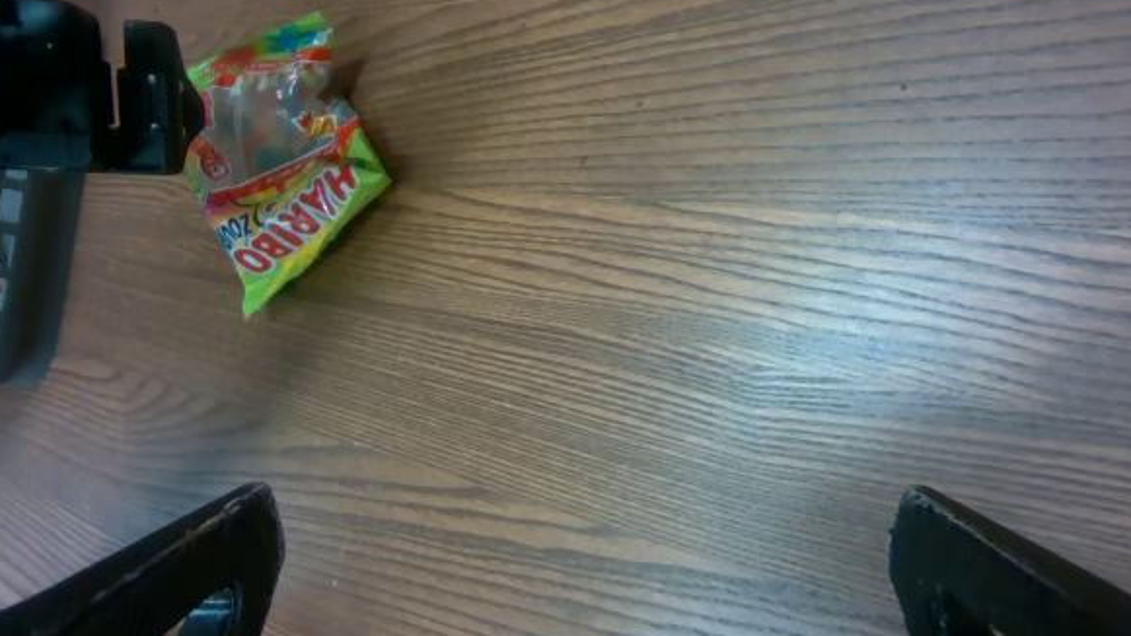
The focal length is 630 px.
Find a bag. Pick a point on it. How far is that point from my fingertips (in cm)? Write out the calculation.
Where the fingertips would meet: pixel (580, 518), depth ≈ 9.5 cm
Bag: pixel (277, 154), depth ≈ 39.5 cm
Forward = object depth − fingertip depth = 39.5 − 9.5 = 30.0 cm
Right of the fingertips ≈ -19.1 cm
Down from the fingertips ≈ -11.8 cm
Total distance = √(forward² + right² + down²) = √(30.0² + (-19.1)² + (-11.8)²) = 37.5 cm
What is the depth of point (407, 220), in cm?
39.2
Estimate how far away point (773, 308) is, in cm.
28.8
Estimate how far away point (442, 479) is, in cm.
35.4
